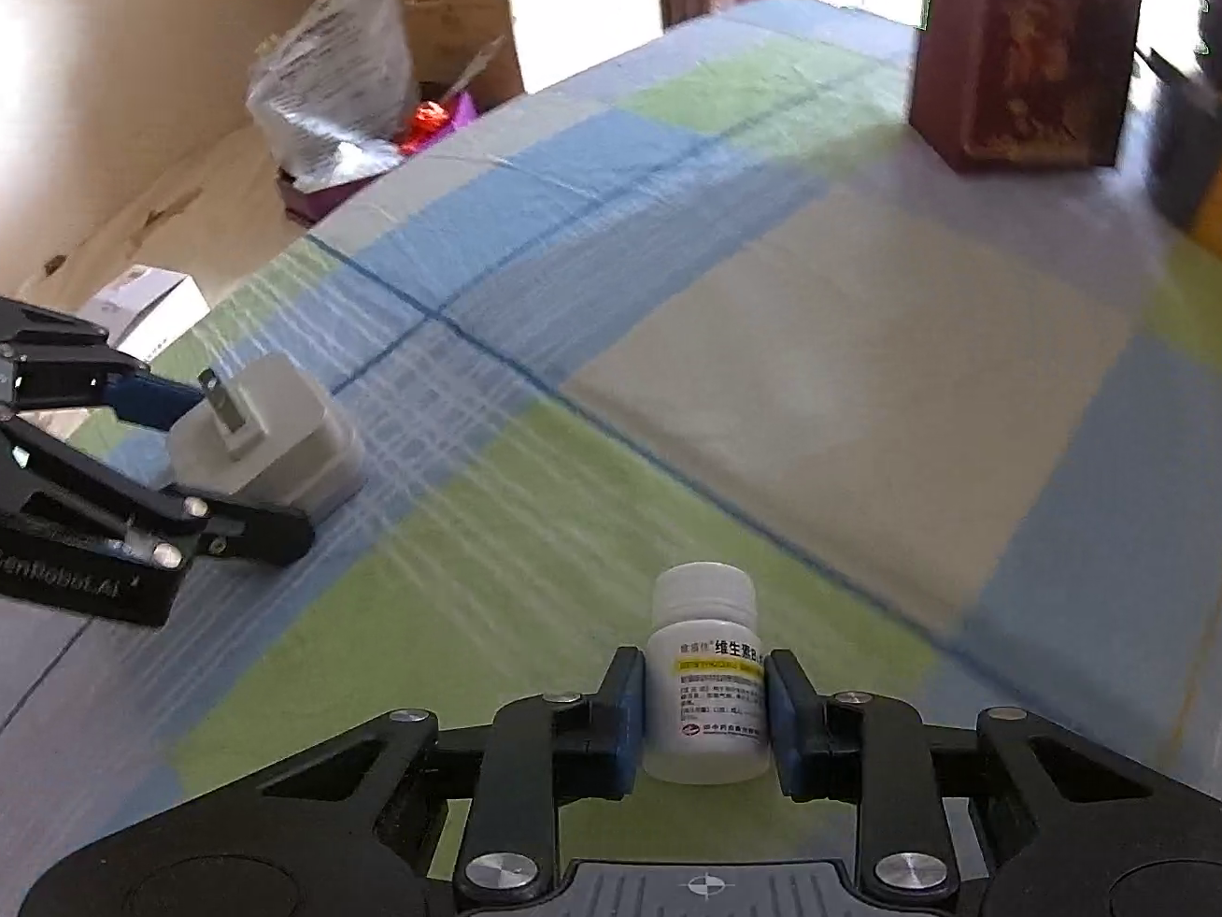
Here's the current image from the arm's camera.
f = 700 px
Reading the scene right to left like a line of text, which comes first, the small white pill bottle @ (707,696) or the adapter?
the small white pill bottle
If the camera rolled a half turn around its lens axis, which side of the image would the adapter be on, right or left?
right
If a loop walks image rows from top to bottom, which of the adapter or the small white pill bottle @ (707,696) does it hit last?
the small white pill bottle
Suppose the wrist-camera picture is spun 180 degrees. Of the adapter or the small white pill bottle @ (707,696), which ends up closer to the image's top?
the small white pill bottle
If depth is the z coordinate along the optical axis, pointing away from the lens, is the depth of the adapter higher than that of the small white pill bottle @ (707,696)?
yes
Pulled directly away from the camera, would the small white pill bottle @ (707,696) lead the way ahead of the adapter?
no
